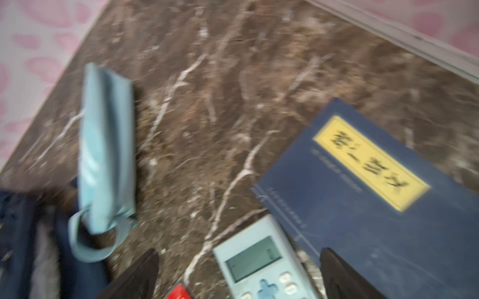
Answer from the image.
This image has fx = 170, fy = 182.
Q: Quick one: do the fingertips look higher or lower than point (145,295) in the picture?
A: higher
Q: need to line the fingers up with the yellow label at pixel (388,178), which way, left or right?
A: right
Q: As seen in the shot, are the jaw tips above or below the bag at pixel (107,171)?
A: below
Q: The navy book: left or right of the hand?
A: right
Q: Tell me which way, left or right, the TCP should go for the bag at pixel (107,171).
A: left
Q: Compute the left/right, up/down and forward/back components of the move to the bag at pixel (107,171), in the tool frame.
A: left by 15.9 cm, down by 2.9 cm, forward by 11.4 cm
